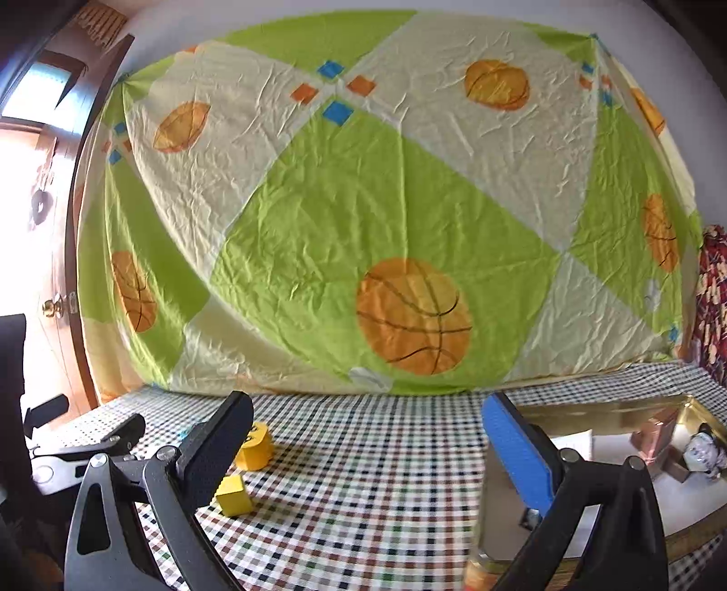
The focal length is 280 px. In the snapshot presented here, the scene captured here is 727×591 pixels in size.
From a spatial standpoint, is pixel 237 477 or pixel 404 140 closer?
pixel 237 477

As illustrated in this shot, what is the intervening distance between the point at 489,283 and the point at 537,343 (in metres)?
0.124

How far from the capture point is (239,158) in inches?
13.84

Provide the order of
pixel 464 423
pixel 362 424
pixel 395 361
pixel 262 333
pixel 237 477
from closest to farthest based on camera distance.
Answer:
1. pixel 237 477
2. pixel 464 423
3. pixel 362 424
4. pixel 395 361
5. pixel 262 333

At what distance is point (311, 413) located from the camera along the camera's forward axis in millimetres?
387

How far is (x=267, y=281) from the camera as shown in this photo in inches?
14.83

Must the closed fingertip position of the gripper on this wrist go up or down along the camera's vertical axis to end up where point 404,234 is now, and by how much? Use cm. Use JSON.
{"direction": "up", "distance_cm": 13.8}

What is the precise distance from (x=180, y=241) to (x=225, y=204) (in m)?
0.110

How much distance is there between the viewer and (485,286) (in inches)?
13.96

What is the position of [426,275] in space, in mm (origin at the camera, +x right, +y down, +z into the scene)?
(78, -49, 359)

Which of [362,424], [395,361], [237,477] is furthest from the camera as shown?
[395,361]

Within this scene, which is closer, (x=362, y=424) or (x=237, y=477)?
(x=237, y=477)

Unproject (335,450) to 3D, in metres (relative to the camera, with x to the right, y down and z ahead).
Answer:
(-0.036, 0.158, 0.295)

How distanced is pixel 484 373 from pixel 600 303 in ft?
0.779

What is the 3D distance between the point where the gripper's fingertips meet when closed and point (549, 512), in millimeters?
97

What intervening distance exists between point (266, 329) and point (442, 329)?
25.5 cm

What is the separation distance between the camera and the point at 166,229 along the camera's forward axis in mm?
399

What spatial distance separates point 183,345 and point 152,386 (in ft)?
0.522

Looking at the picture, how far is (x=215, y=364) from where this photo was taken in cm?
42.3

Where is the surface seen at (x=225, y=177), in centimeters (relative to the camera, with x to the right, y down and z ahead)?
(-21.8, -21.0, 35.6)

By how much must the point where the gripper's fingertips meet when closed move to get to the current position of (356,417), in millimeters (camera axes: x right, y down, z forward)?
(-14, 107, 240)

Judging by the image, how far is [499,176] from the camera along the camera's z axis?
0.333 meters

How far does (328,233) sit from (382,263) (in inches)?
3.26

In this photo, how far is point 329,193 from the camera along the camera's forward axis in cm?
35.2

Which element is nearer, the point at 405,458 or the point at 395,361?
the point at 405,458

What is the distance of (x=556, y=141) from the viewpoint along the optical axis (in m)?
0.313

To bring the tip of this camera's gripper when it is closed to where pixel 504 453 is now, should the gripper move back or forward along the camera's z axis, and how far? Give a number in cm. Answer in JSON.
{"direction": "back", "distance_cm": 4.5}
